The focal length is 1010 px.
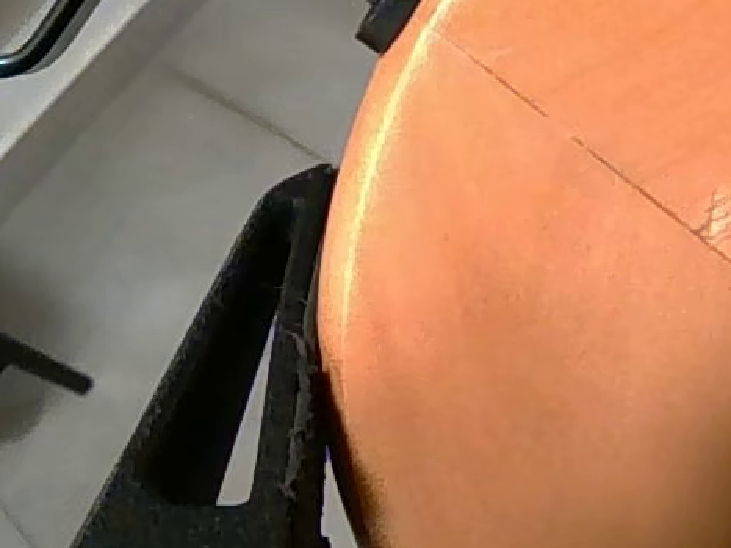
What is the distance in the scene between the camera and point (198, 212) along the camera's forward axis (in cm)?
141.2

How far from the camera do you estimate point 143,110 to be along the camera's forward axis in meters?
1.580

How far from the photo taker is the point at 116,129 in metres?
1.589

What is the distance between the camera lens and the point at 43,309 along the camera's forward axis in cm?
147.2

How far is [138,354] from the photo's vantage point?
134.1 cm

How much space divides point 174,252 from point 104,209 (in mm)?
184

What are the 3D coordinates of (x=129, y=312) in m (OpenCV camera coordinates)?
(-0.314, 0.050, 1.386)

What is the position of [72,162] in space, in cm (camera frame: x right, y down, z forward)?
(-45.2, -17.5, 160.3)

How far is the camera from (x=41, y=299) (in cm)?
148.7

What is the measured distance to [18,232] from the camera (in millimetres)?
1577

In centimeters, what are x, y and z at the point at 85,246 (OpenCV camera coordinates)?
(-40.2, -4.1, 149.5)

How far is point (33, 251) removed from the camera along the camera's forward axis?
5.069 ft

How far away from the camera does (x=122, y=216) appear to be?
148.7 centimetres
